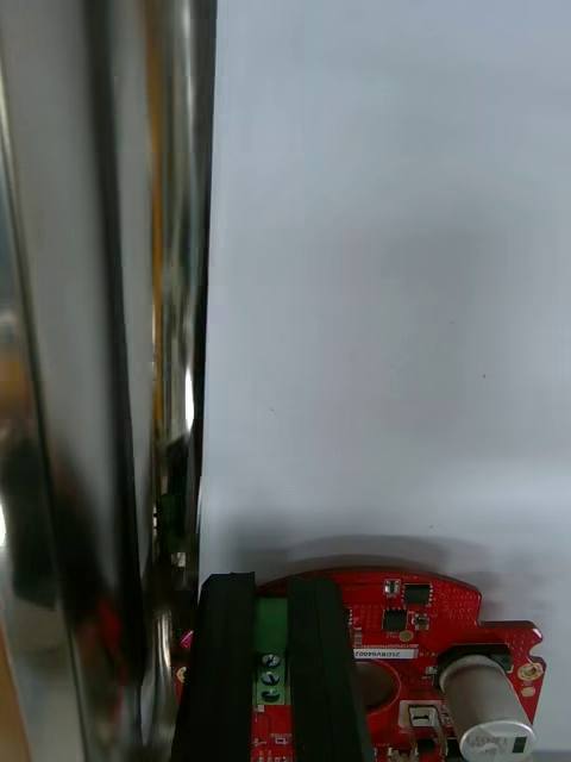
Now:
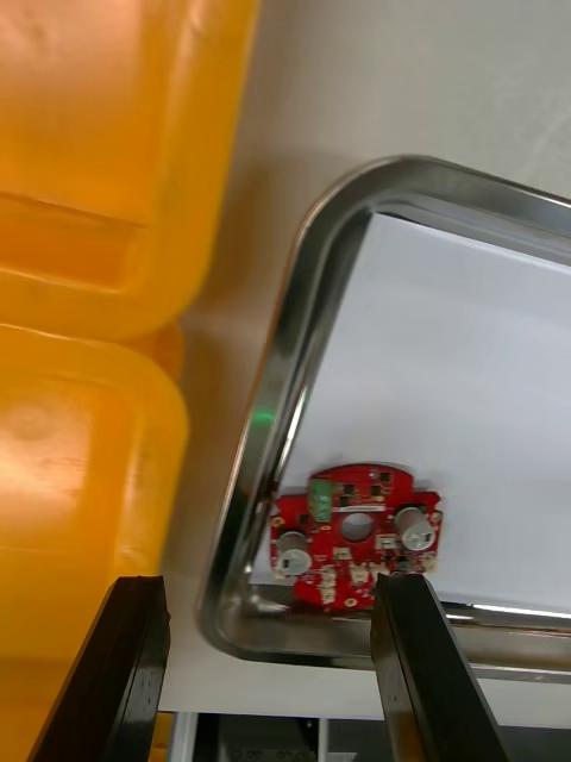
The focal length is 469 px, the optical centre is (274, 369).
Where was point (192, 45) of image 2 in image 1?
out of view
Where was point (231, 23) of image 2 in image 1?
out of view
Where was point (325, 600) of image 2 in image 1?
out of view
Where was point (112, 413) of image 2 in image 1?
out of view
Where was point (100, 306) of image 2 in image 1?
out of view
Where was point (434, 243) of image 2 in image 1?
out of view
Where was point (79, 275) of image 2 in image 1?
out of view
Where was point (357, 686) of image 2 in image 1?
out of view
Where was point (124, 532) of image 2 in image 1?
out of view
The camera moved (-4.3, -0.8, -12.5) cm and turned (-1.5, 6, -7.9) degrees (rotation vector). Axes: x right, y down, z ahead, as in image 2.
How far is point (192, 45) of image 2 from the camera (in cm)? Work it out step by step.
Match in image 1: out of view, so can't triangulate
Depth by eye ≈ 9.9 cm
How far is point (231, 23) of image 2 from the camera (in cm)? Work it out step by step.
Match in image 1: out of view, so can't triangulate
Depth by eye ≈ 9.8 cm
